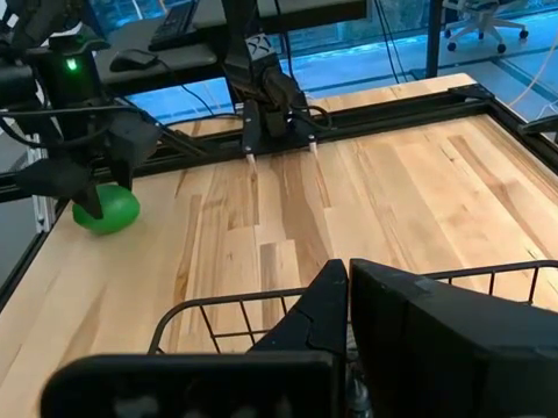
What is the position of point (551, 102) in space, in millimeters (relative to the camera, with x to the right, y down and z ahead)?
(1718, -672, 2200)

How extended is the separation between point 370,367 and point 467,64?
3.335 meters

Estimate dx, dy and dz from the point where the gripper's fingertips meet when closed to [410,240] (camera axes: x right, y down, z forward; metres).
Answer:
(0.137, 0.020, 0.325)

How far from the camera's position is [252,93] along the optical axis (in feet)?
1.948

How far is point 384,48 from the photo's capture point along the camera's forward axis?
328.1 cm

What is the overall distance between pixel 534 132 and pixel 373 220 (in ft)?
0.950

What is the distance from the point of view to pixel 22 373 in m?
0.399

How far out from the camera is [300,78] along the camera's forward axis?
3049mm

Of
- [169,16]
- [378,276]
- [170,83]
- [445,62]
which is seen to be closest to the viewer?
[378,276]

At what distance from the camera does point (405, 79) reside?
273.3 cm

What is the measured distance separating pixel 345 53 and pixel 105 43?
3250 millimetres

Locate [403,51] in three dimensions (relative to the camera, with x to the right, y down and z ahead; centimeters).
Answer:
(108.4, -136.4, 314.6)

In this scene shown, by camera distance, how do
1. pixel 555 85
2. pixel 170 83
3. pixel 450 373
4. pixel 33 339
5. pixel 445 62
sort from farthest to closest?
1. pixel 445 62
2. pixel 555 85
3. pixel 170 83
4. pixel 33 339
5. pixel 450 373

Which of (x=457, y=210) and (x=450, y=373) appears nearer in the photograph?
(x=450, y=373)

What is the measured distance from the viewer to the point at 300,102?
66.3cm

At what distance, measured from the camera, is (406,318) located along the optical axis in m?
0.063

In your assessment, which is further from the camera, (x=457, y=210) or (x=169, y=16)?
(x=169, y=16)

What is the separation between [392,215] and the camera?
0.472 metres

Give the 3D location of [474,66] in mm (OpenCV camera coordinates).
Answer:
(1521, -1107, 2768)

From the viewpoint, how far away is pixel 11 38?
37.1cm

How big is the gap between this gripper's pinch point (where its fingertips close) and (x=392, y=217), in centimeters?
38.1

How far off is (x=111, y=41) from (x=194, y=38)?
29.4 centimetres

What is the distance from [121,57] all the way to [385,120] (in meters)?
0.661

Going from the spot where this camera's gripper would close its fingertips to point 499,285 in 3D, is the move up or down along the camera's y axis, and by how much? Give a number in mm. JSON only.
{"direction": "down", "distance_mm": 60}

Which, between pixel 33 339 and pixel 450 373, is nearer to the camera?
pixel 450 373

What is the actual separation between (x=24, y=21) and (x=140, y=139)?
0.475 ft

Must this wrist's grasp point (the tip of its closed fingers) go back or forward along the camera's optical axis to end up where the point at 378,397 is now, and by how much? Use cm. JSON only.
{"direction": "back", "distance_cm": 3.9}
